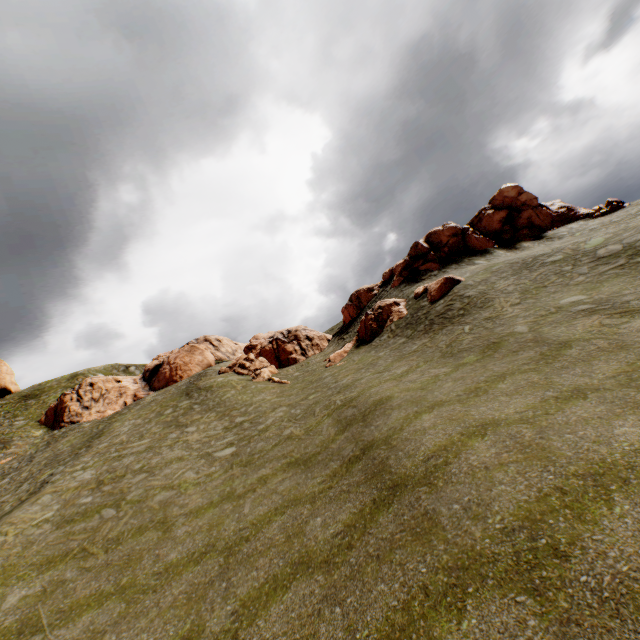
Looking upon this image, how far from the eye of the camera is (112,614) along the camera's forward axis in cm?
922

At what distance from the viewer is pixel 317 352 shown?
43562 mm

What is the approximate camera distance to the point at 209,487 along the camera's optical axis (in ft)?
50.4

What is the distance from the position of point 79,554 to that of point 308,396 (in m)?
14.2

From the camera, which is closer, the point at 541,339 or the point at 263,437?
the point at 541,339

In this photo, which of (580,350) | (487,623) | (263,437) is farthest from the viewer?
(263,437)

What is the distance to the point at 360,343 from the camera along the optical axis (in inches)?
1278

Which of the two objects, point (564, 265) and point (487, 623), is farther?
point (564, 265)

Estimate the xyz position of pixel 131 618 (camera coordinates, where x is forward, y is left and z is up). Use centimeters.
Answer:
(884, 520, -824)

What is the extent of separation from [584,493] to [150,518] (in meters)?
15.6

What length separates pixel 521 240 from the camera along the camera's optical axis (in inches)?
1344

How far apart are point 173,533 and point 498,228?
142ft

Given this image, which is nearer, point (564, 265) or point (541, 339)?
point (541, 339)

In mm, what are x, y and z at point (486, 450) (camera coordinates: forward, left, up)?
(7715, -4014, -3146)

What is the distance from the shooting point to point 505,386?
11.3 metres

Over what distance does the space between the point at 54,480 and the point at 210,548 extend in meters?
18.9

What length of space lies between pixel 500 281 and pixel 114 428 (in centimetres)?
3594

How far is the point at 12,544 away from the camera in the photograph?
14.5m

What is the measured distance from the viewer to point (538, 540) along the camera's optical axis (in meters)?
5.17

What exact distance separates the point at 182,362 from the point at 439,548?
146 feet

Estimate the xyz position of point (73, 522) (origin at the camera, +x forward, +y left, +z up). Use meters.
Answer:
(15.42, 11.88, -9.76)

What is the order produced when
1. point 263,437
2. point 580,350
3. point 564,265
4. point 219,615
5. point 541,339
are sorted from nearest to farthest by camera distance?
point 219,615 < point 580,350 < point 541,339 < point 263,437 < point 564,265

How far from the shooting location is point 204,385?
33.8 m
